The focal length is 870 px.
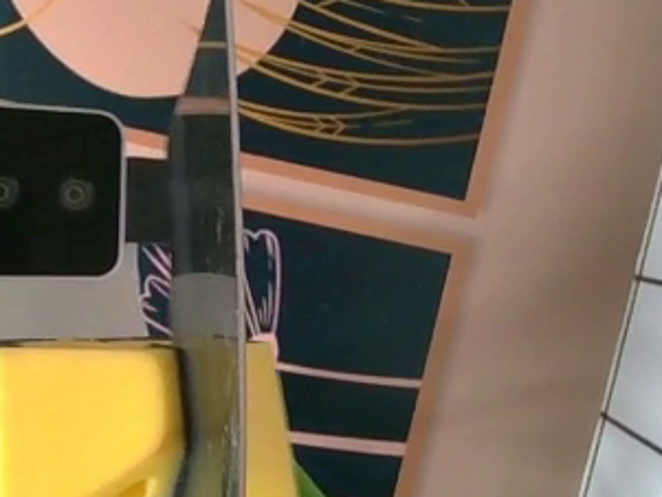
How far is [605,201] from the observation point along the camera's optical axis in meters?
0.705

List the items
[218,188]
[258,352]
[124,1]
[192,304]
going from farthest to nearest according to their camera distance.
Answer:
1. [124,1]
2. [258,352]
3. [192,304]
4. [218,188]

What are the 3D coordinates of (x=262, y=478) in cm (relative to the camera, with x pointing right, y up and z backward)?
(-1.1, -3.6, -13.7)

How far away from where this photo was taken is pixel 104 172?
0.211 metres

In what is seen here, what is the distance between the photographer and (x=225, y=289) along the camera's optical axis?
0.305 feet

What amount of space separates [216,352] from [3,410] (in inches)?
2.15

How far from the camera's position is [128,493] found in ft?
0.416

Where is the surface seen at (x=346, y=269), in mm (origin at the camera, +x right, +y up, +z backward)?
(10, -17, -699)

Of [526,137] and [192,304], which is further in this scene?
[526,137]

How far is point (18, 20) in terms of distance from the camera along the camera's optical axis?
2.171 ft

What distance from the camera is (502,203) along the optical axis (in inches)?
27.68

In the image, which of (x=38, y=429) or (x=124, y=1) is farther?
(x=124, y=1)

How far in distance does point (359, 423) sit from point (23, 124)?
1.778 feet

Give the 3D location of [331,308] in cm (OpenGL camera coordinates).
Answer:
(-0.2, -4.8, -70.0)

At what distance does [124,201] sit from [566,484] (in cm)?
59.2

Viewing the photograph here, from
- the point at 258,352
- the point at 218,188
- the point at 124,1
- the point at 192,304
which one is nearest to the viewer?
the point at 218,188

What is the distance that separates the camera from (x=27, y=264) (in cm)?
20.0

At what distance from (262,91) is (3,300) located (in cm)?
50.8

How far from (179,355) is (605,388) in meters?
0.569

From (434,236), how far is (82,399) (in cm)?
58.5

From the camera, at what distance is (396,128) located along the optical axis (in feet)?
2.282

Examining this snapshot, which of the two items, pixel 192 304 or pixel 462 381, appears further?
pixel 462 381

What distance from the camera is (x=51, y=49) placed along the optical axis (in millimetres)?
666
